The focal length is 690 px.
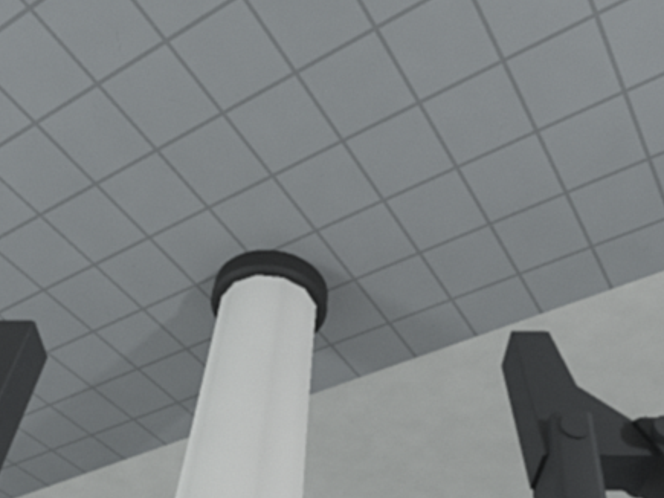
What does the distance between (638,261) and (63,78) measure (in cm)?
41.7

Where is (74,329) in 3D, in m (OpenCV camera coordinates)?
(-0.217, 0.068, 0.587)

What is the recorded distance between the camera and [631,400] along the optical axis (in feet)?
5.273

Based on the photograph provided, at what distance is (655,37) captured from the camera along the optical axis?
0.400 meters

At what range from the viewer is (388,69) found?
42.1 cm

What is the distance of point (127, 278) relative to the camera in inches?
21.46

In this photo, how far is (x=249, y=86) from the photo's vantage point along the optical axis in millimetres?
432

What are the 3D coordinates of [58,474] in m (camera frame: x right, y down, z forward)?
(-0.290, 0.239, 0.739)

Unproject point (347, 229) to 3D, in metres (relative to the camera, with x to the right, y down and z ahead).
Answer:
(0.011, -0.014, 0.503)

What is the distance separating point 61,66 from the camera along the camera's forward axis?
429 mm

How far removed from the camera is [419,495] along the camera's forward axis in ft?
6.292

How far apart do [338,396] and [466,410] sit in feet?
1.014

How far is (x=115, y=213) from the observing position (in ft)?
1.648

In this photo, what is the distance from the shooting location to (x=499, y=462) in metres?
1.794
